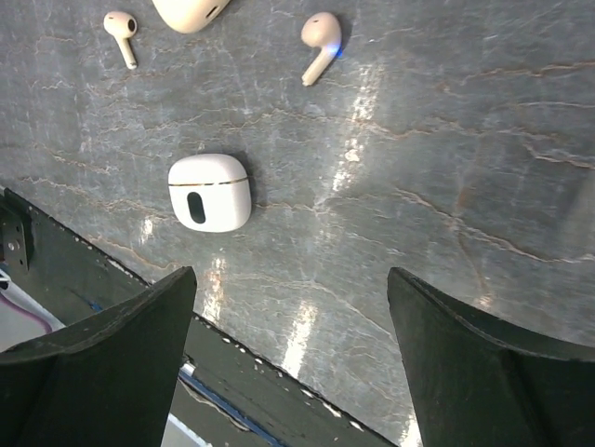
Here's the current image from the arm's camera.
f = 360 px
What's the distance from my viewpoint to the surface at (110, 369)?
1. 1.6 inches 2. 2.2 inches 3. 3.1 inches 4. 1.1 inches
3. 3.1 inches
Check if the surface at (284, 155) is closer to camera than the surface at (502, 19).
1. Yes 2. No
2. No
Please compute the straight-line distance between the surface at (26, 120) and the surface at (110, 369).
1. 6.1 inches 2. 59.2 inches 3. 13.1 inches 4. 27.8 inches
3. 13.1 inches
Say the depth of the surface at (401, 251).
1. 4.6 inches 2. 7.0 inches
2. 7.0 inches
